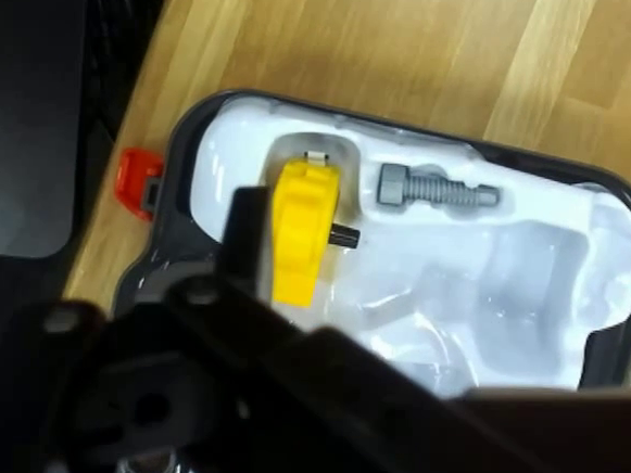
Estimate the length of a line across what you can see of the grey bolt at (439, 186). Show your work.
Real size ≈ 5.2 cm
Edge pixels: (377, 185), (494, 187)
Size in the image = √((494 - 377)² + (187 - 185)²) = 117 px
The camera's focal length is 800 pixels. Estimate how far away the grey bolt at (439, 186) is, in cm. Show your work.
Depth = focal length × real size / size in the image = 800 × 5.2 / 117 = 35.6 cm
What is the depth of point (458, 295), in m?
0.38
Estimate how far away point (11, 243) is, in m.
0.40
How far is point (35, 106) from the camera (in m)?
0.40
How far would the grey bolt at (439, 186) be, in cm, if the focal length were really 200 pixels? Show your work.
Depth = focal length × real size / size in the image = 200 × 5.2 / 117 = 8.9 cm
